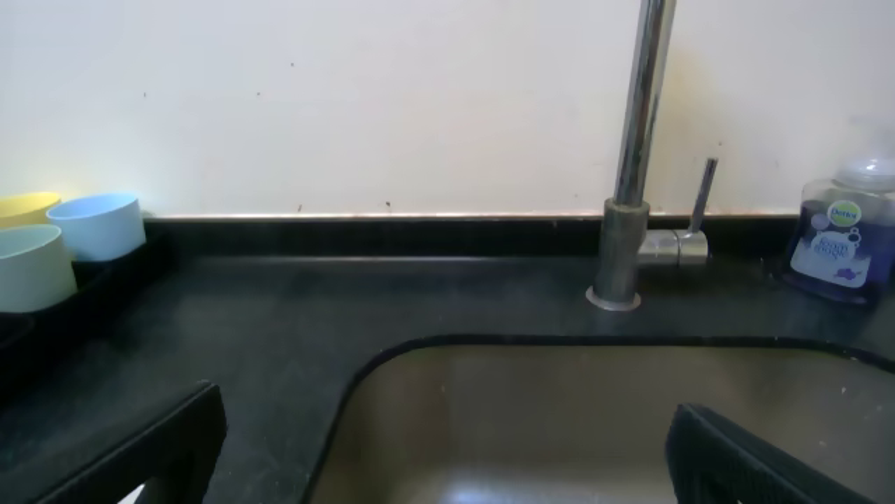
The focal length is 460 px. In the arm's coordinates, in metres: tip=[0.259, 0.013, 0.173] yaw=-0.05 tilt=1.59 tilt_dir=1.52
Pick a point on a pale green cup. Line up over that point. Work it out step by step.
Pale green cup: pixel (28, 266)
Spot straight below the gripper: below the picture
Error right in the picture ≈ -0.358 m
Error up in the picture ≈ 0.255 m
Picture right, in the arm's axes = (cos(yaw), sin(yaw)) = (cos(-0.05), sin(-0.05)) = (0.999, -0.050)
Picture up, in the arm's axes = (-sin(yaw), cos(yaw)) = (0.050, 0.999)
Move = error right × picture right + error up × picture up = -0.358 × (0.999, -0.050) + 0.255 × (0.050, 0.999) = (-0.345, 0.273) m
Goal = tip + move = (0.259, 0.013) + (-0.345, 0.273) = (-0.086, 0.286) m
Length of the move = √((-0.345)² + 0.273²) = 0.440 m
Lined up already (within 0.02 m)? 0.440 ≥ 0.02, so no
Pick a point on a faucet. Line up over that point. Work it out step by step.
Faucet: pixel (636, 154)
Spot straight below the gripper: below the picture
Error right in the picture ≈ 0.153 m
Error up in the picture ≈ 0.311 m
Picture right, in the arm's axes = (cos(yaw), sin(yaw)) = (cos(-0.05), sin(-0.05)) = (0.999, -0.050)
Picture up, in the arm's axes = (-sin(yaw), cos(yaw)) = (0.050, 0.999)
Move = error right × picture right + error up × picture up = 0.153 × (0.999, -0.050) + 0.311 × (0.050, 0.999) = (0.168, 0.303) m
Goal = tip + move = (0.259, 0.013) + (0.168, 0.303) = (0.427, 0.316) m
Length of the move = √(0.168² + 0.303²) = 0.346 m
Lined up already (within 0.02 m)? 0.346 ≥ 0.02, so no
